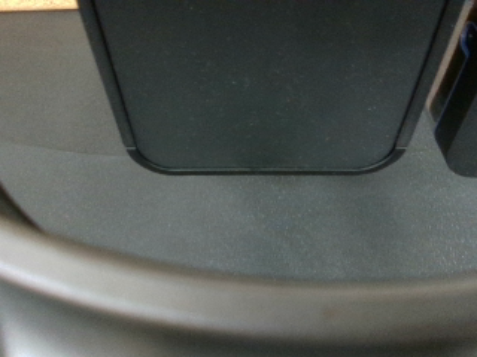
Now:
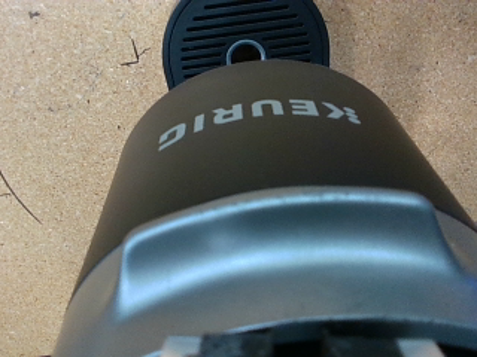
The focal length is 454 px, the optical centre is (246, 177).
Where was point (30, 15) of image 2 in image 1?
out of view
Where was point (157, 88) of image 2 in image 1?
out of view
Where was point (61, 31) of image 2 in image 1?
out of view
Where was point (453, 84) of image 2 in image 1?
out of view
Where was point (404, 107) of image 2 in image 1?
out of view
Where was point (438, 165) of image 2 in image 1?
out of view
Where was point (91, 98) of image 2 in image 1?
out of view
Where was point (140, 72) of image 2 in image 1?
out of view
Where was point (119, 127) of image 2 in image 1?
out of view
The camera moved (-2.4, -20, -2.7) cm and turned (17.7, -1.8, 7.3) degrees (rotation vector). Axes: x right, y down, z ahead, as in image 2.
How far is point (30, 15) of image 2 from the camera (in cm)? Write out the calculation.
In image 1: out of view, so can't triangulate
Depth ≈ 33.1 cm
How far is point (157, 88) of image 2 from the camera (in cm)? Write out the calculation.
In image 1: out of view, so can't triangulate
Depth ≈ 36.6 cm
